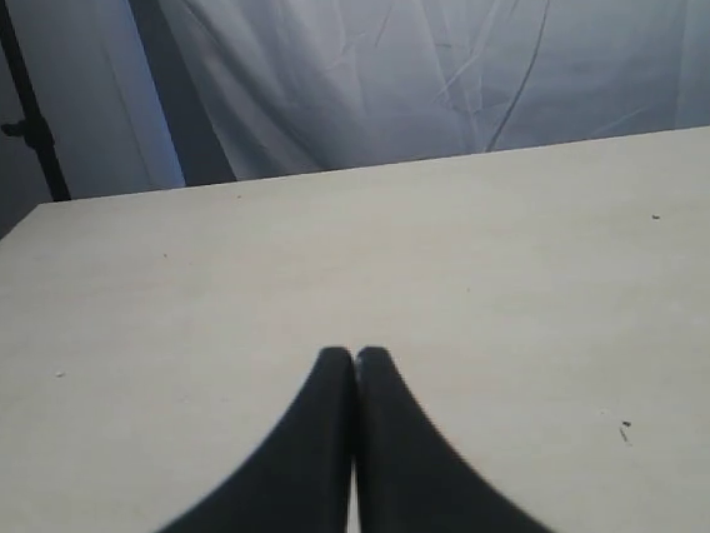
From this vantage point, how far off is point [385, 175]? 65.9 centimeters
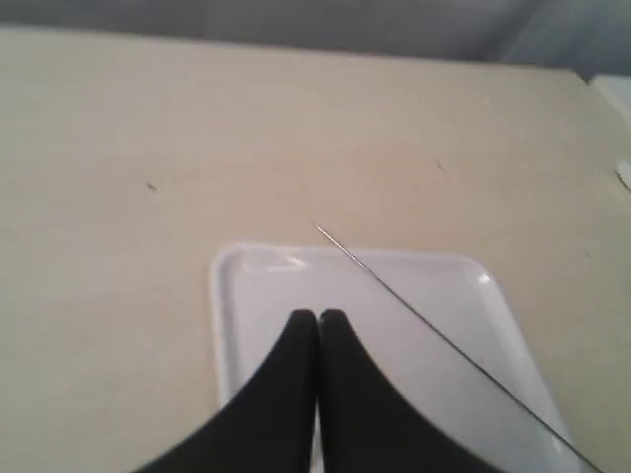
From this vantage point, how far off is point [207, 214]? 39.0 centimeters
